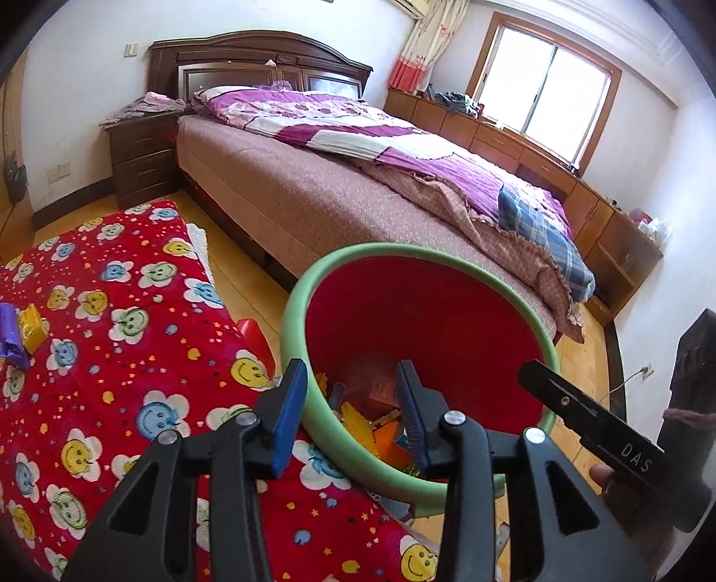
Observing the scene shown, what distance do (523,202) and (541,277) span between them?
0.24 metres

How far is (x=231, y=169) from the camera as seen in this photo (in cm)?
84.8

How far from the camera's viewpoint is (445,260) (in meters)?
0.29

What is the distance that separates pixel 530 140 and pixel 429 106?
3.822ft

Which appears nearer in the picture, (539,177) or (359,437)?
(359,437)

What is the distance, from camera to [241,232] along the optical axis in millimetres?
997

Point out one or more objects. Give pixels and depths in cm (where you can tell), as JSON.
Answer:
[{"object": "bin", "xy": [300, 289], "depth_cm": 19.2}, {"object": "red smiley blanket", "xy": [135, 358], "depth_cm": 14.2}, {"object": "purple wrapper", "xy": [11, 336]}, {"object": "yellow packet", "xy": [31, 327]}]

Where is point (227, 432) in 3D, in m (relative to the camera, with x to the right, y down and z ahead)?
(-0.037, 0.040, 0.068)

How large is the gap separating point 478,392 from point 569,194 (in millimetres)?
2663

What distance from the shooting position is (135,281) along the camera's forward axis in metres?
0.18

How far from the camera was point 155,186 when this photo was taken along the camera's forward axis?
117.5cm

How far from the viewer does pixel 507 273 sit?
550mm

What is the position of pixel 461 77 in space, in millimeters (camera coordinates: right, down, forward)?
(1226, -2525, 2247)

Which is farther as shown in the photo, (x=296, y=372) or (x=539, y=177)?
(x=539, y=177)

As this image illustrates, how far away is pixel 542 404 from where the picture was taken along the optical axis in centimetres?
18.3

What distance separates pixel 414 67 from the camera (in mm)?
2259

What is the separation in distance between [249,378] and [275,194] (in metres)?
0.70

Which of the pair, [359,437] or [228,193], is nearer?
[359,437]
